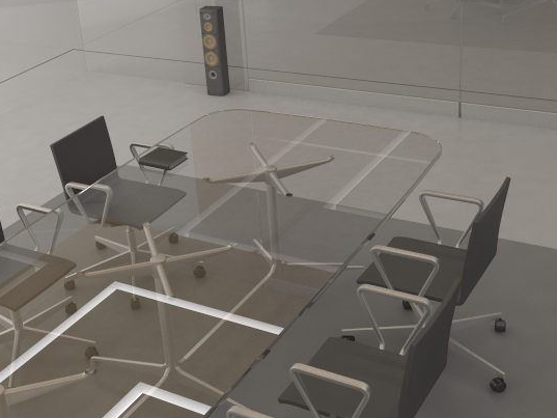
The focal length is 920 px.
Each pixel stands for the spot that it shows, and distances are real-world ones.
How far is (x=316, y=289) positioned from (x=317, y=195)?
0.75m

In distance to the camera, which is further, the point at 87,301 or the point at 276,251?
the point at 276,251

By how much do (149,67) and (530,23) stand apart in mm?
3200

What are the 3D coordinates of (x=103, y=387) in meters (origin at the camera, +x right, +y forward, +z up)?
(-0.55, 2.88, -0.56)

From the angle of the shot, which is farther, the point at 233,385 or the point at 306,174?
the point at 306,174

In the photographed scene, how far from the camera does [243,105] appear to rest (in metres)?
7.09

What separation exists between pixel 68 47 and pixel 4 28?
80 cm

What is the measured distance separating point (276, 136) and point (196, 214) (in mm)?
874

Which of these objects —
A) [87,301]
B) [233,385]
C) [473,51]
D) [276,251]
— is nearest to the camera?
[233,385]

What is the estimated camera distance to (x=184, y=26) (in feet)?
24.2

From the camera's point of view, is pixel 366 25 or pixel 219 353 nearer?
pixel 219 353

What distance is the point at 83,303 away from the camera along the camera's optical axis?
3.32 m

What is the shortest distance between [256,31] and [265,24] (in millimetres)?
102

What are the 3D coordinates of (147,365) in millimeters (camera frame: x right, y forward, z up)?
(-422, 2973, -505)

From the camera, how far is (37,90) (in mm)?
7629

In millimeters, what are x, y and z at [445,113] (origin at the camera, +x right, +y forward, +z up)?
(1170, 6609, 677)

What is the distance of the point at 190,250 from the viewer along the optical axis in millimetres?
3628

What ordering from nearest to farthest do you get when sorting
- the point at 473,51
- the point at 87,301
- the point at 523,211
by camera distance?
the point at 87,301, the point at 523,211, the point at 473,51

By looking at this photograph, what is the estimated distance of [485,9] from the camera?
615 centimetres

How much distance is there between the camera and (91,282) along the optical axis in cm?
345

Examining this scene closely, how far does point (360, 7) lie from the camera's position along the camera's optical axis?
6.57 m

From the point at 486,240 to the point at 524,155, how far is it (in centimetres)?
233

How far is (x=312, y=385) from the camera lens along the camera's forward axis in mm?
3323
